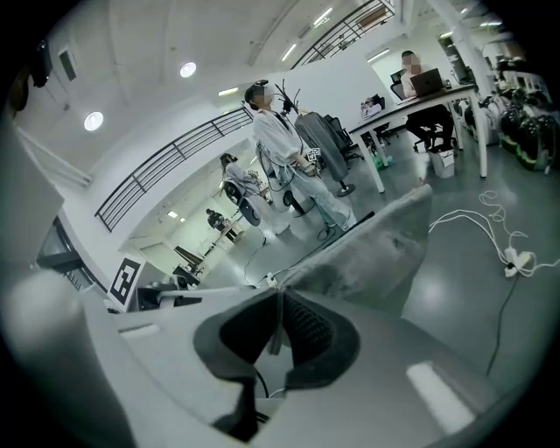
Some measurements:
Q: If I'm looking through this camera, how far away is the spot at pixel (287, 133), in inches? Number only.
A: 38.3
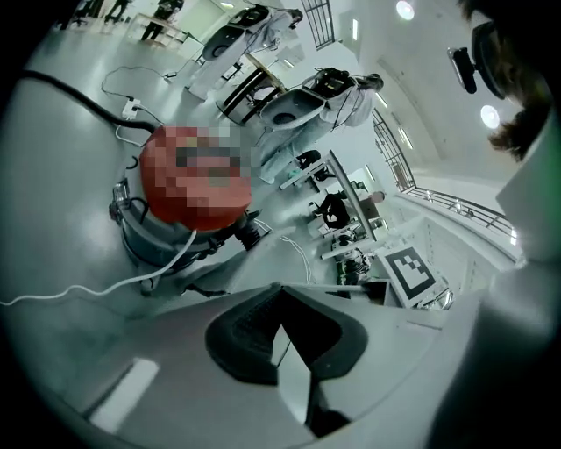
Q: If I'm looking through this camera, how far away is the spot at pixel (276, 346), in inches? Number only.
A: 23.3
